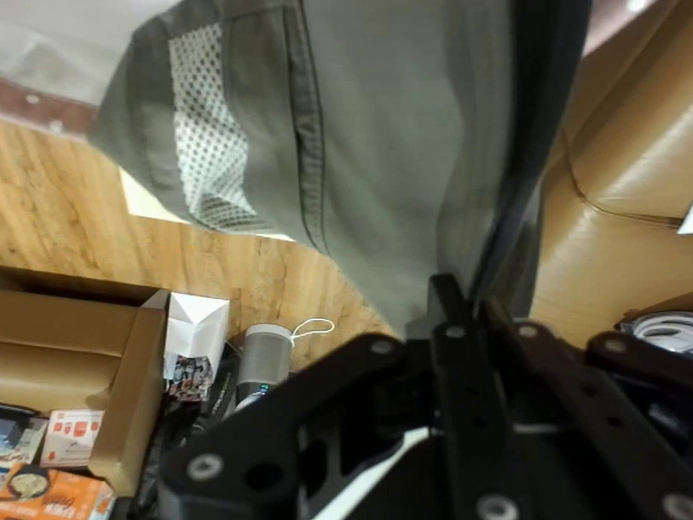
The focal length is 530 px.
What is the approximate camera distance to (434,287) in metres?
0.159

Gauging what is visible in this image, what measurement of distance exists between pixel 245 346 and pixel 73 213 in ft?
3.041

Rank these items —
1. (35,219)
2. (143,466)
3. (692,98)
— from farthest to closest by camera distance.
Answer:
1. (143,466)
2. (35,219)
3. (692,98)

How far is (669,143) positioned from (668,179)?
0.273 ft

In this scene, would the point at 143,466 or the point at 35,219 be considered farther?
the point at 143,466

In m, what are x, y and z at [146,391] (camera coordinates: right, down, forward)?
(-0.762, 0.505, 2.060)

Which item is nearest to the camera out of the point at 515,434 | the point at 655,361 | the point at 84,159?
the point at 515,434

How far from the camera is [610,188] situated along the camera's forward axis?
34.99 inches

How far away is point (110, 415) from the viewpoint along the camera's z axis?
76.42 inches

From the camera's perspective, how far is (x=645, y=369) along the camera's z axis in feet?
0.360

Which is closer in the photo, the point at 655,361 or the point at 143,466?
the point at 655,361

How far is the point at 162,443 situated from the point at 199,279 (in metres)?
0.734

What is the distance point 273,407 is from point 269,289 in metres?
2.088

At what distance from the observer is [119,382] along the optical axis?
199.8cm

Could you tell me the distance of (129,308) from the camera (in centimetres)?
215.2

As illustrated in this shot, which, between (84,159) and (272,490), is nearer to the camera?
(272,490)

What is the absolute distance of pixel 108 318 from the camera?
2106 mm

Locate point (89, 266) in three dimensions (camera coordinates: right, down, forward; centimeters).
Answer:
(-99.3, 2.7, 209.4)

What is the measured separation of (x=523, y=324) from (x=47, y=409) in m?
2.339

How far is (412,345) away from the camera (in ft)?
0.428

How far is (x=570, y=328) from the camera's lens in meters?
1.256

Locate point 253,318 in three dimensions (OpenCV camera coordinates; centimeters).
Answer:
(-41.2, 26.1, 236.0)
